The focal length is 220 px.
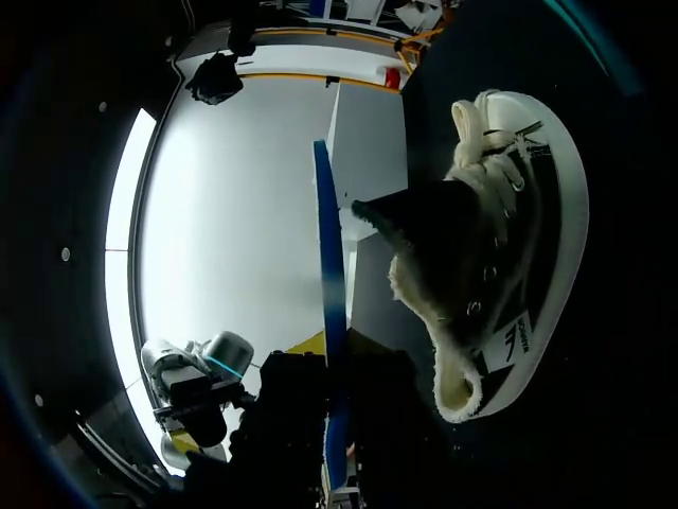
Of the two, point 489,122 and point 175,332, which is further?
point 175,332

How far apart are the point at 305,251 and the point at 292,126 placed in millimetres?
985

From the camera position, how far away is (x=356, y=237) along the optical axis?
0.65m

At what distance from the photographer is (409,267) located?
87mm

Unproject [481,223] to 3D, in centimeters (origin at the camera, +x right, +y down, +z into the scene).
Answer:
(6.7, -1.3, 9.0)

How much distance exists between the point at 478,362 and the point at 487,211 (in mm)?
81

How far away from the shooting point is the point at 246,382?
154.1 cm

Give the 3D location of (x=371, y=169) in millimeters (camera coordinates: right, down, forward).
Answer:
(55, -142, 368)

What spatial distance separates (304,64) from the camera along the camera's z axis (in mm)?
1531

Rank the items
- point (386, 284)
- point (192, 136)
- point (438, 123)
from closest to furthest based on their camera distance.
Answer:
1. point (438, 123)
2. point (386, 284)
3. point (192, 136)

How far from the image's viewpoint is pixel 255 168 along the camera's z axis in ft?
5.00

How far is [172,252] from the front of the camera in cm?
147.4

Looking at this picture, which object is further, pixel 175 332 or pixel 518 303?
pixel 175 332

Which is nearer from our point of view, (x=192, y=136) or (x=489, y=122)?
(x=489, y=122)

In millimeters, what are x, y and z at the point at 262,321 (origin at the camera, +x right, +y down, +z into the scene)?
(-582, 529, 1553)

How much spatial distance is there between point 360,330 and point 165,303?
1794 millimetres

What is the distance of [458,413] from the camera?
0.391 ft

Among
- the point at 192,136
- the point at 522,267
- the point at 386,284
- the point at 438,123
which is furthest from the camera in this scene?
the point at 192,136

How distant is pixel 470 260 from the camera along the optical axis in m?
0.09

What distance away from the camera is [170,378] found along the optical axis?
0.646ft

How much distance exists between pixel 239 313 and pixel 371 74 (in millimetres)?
2416

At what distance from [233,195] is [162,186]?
2.586 ft

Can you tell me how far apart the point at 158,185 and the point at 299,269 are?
1532mm
